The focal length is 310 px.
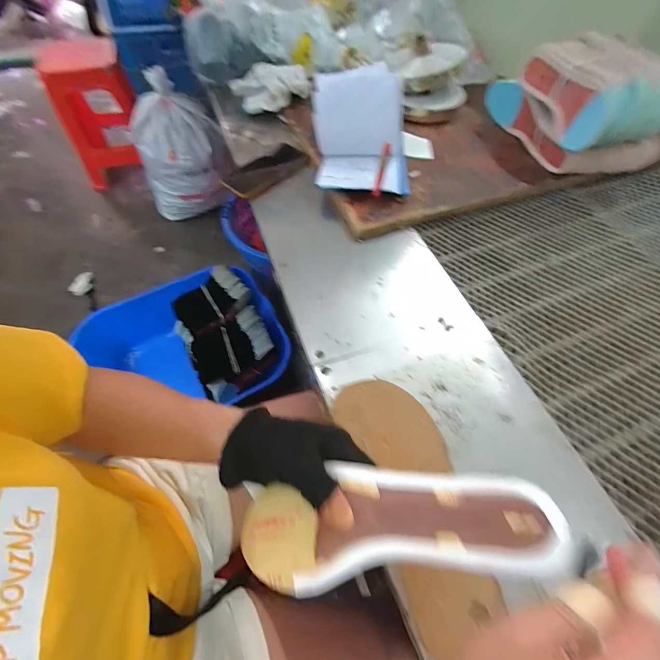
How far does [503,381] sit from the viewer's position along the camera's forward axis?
0.388 metres

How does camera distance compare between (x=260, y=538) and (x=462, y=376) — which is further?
(x=462, y=376)

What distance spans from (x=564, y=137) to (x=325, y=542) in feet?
2.219

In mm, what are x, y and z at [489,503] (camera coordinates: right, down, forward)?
(106, 115, 208)

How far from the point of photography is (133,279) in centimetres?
139.3

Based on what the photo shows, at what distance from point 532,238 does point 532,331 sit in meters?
0.199

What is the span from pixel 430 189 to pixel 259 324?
61.7 centimetres

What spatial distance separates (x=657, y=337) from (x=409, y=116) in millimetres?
567

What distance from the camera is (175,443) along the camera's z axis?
0.278m

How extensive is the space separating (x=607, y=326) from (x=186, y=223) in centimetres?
164.7

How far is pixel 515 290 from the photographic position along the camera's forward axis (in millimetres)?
484

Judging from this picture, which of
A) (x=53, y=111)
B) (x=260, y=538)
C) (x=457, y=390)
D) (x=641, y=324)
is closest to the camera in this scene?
(x=260, y=538)

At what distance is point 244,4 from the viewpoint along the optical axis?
660 millimetres

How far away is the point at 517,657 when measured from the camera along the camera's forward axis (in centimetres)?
15.5

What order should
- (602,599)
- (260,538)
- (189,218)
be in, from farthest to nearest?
1. (189,218)
2. (260,538)
3. (602,599)

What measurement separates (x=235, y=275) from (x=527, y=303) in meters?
0.880

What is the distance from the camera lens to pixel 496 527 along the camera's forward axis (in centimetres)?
20.1

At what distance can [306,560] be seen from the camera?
21.4 centimetres

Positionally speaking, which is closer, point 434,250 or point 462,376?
point 462,376

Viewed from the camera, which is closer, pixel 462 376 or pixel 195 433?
pixel 195 433

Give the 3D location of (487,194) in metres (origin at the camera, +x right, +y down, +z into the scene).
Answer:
(0.271, -0.232, 0.538)

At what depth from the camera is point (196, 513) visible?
15.74 inches

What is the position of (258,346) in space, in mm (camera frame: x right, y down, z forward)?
(-217, 49, 947)
